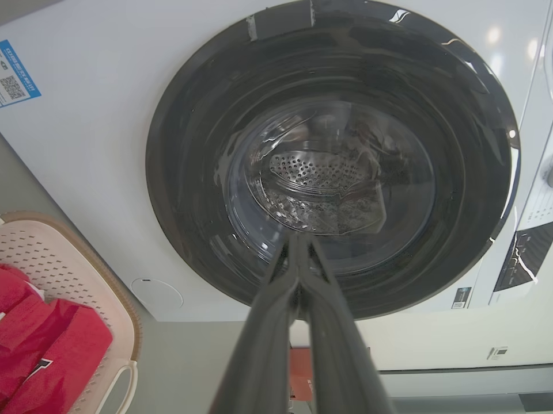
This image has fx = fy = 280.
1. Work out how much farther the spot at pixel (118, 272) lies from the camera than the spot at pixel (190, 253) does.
110mm.
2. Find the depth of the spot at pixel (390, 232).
460mm.
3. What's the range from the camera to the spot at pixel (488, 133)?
307mm.
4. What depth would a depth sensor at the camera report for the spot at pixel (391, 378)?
1898mm.
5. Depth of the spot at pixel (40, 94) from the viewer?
376mm.
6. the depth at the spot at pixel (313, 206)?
478mm.
